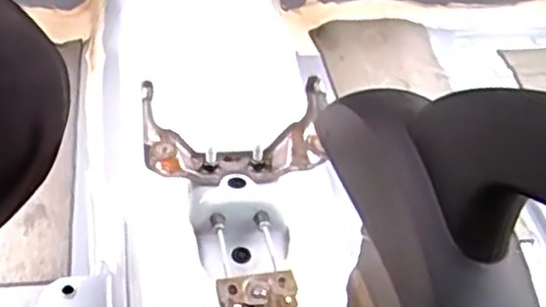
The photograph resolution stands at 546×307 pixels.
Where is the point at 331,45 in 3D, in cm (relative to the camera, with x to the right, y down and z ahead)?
(8.3, -15.5, 101.2)

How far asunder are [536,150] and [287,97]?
0.746 metres

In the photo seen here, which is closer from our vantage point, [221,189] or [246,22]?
[221,189]

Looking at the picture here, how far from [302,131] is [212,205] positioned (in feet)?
0.353

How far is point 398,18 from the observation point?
1.106 m

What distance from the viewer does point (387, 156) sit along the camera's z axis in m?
0.354

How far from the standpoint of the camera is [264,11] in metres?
0.950

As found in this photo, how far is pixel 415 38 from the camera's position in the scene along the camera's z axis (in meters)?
1.035

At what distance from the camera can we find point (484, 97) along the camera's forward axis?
286mm

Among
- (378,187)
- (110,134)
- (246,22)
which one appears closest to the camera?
(378,187)

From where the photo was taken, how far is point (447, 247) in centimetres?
30.9

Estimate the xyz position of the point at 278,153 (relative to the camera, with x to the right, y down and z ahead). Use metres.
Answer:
(0.005, 0.000, 0.623)

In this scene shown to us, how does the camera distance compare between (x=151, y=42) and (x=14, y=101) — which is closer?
(x=14, y=101)

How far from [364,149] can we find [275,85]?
0.605 meters

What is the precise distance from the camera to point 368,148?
378 millimetres

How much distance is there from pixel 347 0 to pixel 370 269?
0.720m

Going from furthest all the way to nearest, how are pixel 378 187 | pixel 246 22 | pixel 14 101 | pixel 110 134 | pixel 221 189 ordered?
1. pixel 246 22
2. pixel 110 134
3. pixel 221 189
4. pixel 378 187
5. pixel 14 101

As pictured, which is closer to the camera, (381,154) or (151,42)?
(381,154)

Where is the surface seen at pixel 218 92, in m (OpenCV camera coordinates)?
(-0.075, -0.085, 0.969)

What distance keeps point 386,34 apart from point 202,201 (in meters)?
0.536

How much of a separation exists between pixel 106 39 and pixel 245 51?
18.9 cm

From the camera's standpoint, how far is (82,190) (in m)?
0.772

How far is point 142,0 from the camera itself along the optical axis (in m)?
0.914
